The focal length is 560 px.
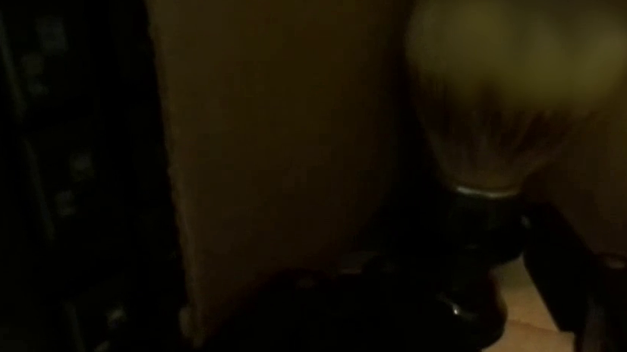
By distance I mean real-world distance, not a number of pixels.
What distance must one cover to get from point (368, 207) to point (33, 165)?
9.3 cm

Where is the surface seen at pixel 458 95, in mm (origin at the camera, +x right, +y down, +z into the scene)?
(34, -19, 127)

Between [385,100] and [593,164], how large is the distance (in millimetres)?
65

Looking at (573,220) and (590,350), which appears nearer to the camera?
(590,350)

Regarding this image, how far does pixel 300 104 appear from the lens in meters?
0.12

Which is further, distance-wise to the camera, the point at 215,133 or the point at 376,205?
the point at 376,205

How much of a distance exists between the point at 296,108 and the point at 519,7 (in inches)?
2.07

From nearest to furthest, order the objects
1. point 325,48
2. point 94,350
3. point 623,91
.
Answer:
1. point 94,350
2. point 325,48
3. point 623,91

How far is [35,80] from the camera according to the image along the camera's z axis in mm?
81

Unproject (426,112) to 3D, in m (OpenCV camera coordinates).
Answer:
(0.029, -0.016, 0.138)

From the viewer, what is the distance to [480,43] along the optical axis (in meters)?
0.12

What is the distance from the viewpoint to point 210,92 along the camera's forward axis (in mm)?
99

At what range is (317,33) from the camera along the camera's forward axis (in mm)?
120

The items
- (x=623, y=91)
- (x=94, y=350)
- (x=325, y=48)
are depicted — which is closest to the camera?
(x=94, y=350)

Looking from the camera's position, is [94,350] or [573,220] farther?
[573,220]

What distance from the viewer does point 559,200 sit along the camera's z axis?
165 millimetres

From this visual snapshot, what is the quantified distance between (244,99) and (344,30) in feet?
0.11

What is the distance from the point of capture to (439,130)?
0.449 feet

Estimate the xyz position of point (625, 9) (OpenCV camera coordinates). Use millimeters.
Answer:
(81, -44, 138)

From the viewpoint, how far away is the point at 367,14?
0.440 feet

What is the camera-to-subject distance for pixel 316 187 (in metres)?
0.13
